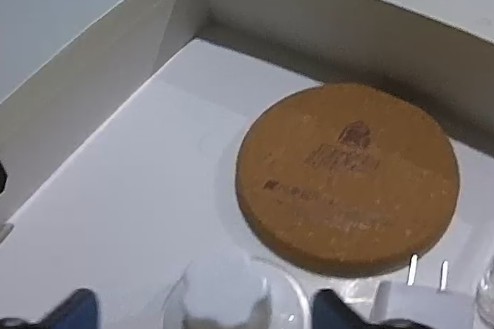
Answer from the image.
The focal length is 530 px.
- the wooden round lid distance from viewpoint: 0.214 m
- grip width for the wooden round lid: 0.096 m
